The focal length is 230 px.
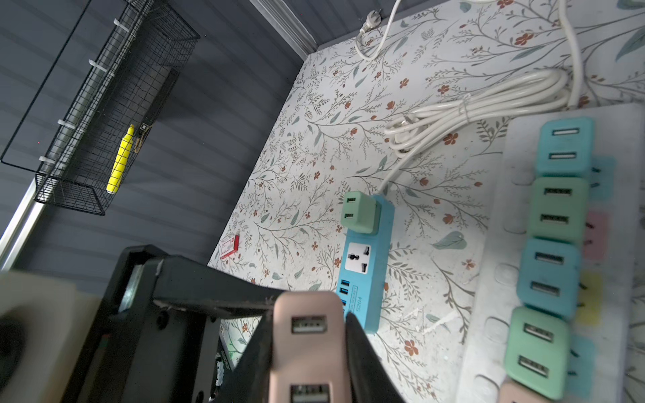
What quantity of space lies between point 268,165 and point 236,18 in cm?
36.9

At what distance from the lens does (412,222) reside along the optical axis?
0.288 meters

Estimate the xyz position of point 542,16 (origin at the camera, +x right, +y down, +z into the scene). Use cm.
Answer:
(27.4, -19.8, 26.7)

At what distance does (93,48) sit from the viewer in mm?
450

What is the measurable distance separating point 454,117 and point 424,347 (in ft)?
0.803

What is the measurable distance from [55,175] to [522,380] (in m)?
0.714

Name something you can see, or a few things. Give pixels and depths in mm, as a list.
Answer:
- blue power strip (367, 279): 272 mm
- pink plug (307, 353): 74 mm

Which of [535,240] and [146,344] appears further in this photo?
[535,240]

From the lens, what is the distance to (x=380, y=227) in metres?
0.284

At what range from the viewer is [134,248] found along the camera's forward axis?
0.119m

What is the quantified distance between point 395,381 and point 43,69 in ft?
2.416

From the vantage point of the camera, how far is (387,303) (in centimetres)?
27.4

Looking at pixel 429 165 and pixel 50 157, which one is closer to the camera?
pixel 429 165

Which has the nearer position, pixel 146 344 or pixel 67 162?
pixel 146 344

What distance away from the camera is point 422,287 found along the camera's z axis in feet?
0.833

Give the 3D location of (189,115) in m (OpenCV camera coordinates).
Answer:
(-0.312, -0.195, 0.584)

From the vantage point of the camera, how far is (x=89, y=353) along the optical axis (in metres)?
0.094

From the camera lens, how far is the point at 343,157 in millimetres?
419
